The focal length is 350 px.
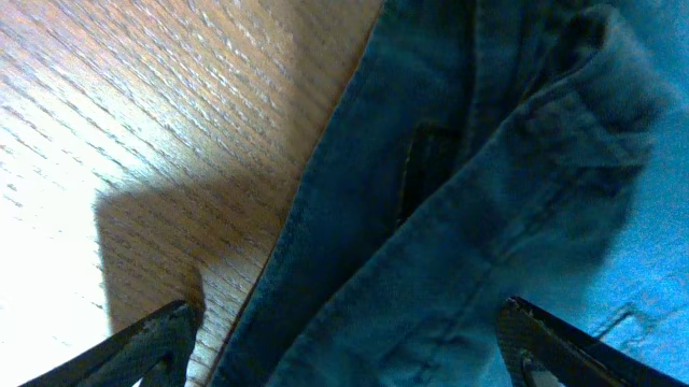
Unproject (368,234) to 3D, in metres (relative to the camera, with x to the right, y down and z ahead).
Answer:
(0.006, 0.012, 0.105)

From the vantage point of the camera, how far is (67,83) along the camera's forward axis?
7.8 cm

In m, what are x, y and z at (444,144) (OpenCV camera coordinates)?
(0.029, -0.015, 0.105)

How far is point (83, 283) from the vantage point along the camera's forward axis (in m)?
0.088

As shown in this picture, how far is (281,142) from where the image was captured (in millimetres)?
96

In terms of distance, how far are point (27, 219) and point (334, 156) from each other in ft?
0.248

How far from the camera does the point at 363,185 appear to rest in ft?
0.336

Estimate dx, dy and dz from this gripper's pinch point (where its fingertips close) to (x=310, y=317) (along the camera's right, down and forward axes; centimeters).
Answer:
(-1.0, 0.4, 1.1)

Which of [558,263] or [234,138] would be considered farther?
[558,263]

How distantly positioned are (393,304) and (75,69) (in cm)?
10.2

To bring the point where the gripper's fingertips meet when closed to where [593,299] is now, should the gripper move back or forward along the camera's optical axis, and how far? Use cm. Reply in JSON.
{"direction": "forward", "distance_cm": 3.1}

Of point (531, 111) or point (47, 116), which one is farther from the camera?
point (531, 111)

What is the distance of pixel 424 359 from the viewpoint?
0.374 ft

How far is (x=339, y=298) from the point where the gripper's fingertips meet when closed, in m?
0.010

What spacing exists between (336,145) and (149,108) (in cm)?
4.8

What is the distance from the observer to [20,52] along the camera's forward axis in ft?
0.245

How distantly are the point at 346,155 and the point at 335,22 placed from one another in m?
0.036

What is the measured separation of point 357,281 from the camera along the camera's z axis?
4.12 inches

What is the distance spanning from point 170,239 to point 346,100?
0.060 m

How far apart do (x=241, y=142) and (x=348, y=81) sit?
0.111 ft

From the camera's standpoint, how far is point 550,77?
0.105m

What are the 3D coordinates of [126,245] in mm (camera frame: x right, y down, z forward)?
(-57, 13, 89)

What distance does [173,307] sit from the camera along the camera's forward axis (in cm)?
8.7

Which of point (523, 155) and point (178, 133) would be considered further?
point (523, 155)

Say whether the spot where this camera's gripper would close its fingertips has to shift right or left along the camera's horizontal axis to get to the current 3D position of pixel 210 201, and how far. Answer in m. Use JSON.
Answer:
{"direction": "left", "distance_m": 0.036}
